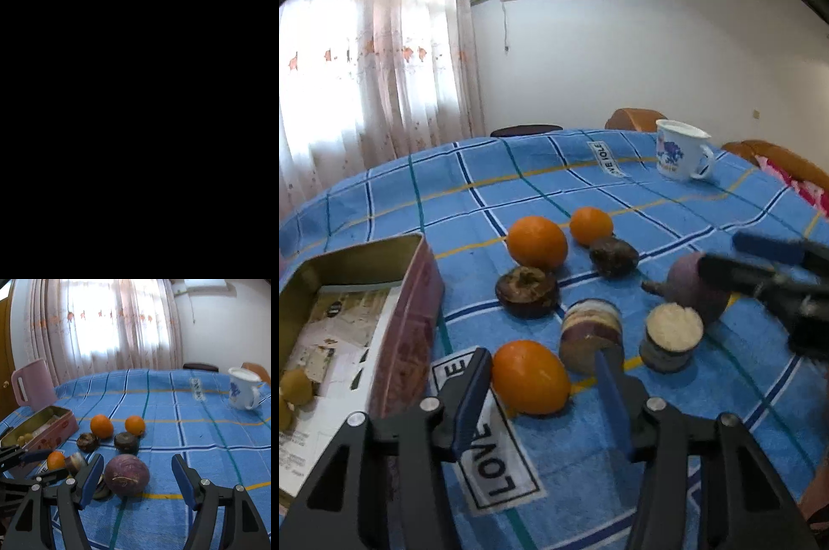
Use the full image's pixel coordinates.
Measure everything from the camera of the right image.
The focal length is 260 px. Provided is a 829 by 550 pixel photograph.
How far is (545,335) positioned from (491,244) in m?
0.115

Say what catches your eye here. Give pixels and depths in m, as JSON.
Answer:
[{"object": "pink tin", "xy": [398, 321], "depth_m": 0.116}]

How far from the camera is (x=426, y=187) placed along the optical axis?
13.14 inches

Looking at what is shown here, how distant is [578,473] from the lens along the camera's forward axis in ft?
0.306

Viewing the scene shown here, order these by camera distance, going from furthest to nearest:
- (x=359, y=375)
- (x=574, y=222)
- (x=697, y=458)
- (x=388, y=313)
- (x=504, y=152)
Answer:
1. (x=504, y=152)
2. (x=574, y=222)
3. (x=388, y=313)
4. (x=359, y=375)
5. (x=697, y=458)

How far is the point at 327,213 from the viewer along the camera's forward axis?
28.2cm

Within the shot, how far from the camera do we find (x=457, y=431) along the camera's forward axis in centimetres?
6.0

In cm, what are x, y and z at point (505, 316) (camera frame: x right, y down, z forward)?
(-3.3, 2.8, 17.0)

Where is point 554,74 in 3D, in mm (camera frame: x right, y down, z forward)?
(21, -1872, 1879)

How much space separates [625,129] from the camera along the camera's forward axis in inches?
52.62

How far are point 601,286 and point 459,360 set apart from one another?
114 mm

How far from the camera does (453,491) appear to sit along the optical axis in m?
0.083

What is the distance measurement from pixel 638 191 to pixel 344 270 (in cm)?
36.7

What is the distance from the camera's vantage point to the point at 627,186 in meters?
0.357

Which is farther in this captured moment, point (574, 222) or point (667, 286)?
point (574, 222)

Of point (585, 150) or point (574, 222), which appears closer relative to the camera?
point (574, 222)

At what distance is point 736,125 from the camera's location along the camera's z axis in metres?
1.894
